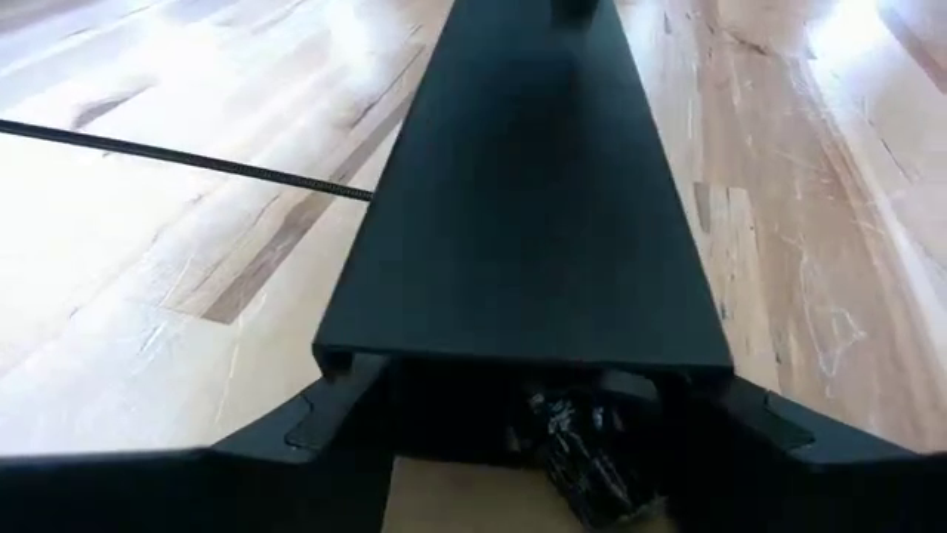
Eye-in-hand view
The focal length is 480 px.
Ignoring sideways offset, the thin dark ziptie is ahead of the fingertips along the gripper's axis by 0.115 m.
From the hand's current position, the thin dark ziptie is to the left.
